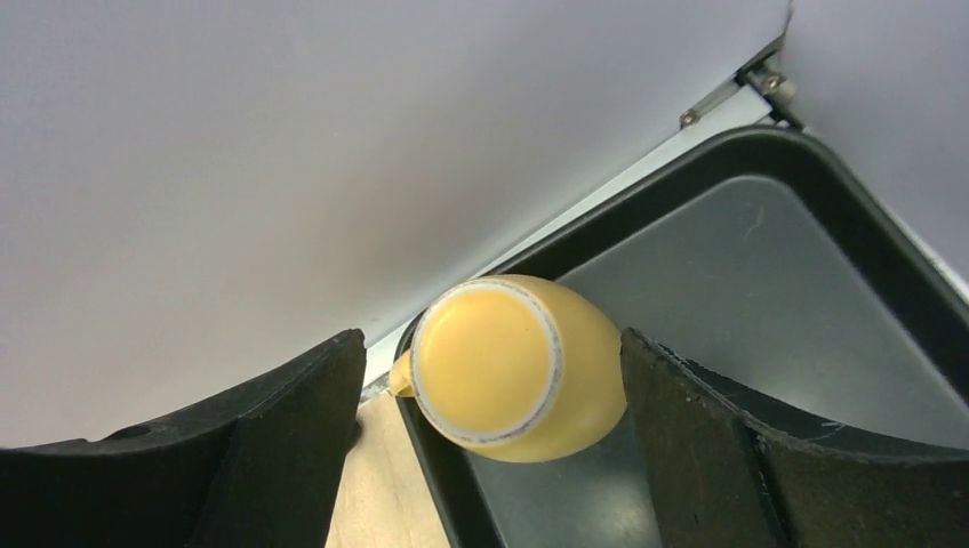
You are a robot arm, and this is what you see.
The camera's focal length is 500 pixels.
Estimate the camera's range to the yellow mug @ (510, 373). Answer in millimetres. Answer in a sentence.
Measured from the camera, the yellow mug @ (510, 373) is 166 millimeters away.

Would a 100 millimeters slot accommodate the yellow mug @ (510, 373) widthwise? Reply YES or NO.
YES

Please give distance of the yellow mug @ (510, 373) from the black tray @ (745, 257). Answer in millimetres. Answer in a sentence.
From the yellow mug @ (510, 373) to the black tray @ (745, 257) it is 148 millimeters.

